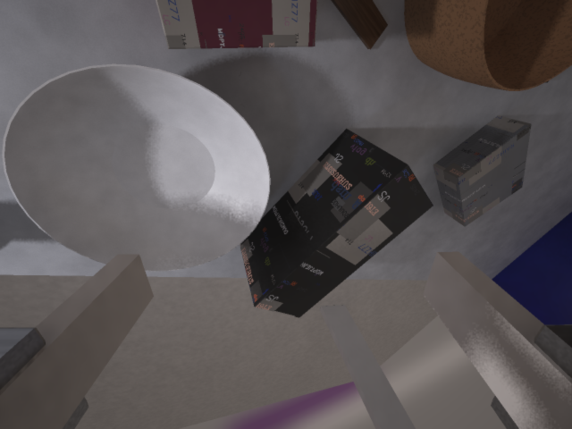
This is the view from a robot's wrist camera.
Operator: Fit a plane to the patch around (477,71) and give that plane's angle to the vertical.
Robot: roughly 1 deg
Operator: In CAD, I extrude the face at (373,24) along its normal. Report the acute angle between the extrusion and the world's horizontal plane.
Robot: roughly 90 deg
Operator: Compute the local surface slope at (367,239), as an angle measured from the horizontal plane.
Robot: roughly 0 deg
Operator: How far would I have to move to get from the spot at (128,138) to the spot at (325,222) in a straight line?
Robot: roughly 22.0 centimetres
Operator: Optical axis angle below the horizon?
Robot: roughly 49 deg
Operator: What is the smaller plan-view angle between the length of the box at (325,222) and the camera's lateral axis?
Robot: roughly 45 deg
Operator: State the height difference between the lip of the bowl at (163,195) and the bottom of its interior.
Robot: roughly 5.3 centimetres
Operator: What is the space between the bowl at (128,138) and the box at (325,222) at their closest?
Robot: roughly 3.6 centimetres
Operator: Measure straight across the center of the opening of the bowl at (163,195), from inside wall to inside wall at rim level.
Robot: roughly 20.9 centimetres
